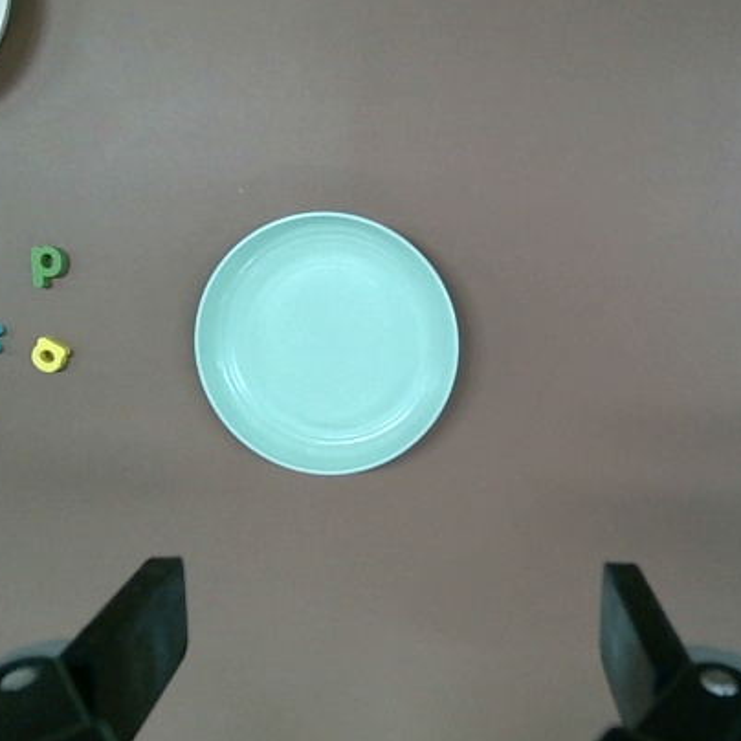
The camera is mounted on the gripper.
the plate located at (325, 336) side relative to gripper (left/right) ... Left
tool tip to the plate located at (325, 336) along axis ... 39.1 cm
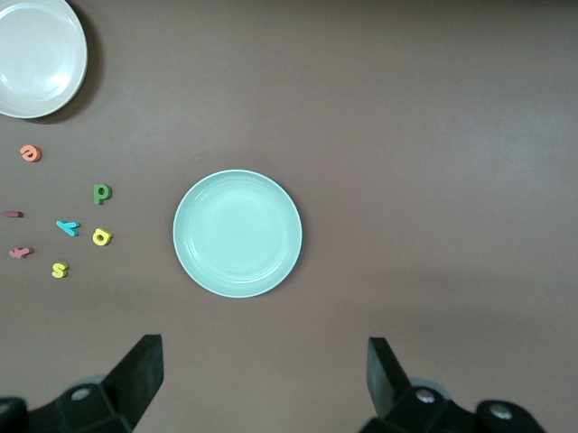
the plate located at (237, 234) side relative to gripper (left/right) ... Left
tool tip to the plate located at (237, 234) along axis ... 39.5 cm
